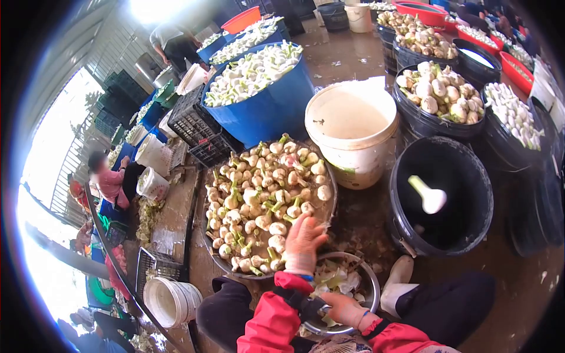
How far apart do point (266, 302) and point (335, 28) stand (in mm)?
2805

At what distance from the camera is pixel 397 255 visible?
0.617 m

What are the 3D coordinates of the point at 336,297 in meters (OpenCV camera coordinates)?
(0.095, 0.293, 0.387)

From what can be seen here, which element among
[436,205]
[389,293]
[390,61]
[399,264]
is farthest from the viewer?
[390,61]

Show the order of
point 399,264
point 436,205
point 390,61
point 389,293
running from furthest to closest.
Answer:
point 390,61, point 399,264, point 389,293, point 436,205

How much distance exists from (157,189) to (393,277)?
5.800 feet

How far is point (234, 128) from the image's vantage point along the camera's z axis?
2.887ft

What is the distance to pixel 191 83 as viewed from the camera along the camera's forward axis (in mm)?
1098

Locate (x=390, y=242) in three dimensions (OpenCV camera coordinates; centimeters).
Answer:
(37.3, 25.0, 65.1)

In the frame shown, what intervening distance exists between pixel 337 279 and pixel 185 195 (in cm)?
125.1

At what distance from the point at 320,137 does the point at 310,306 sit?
1.533ft

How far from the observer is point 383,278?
0.576 metres

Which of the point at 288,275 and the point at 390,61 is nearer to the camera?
the point at 288,275

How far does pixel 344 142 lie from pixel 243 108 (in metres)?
0.506

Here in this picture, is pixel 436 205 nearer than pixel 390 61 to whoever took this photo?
Yes

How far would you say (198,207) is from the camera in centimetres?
114.7

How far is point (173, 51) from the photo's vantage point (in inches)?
65.06

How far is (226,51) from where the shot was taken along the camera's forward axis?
1.098m

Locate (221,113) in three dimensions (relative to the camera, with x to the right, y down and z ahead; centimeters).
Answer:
(-36.8, -32.0, 76.5)

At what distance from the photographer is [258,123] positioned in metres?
0.911

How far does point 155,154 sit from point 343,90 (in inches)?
66.98

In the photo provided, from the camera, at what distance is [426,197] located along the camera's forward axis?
0.306m
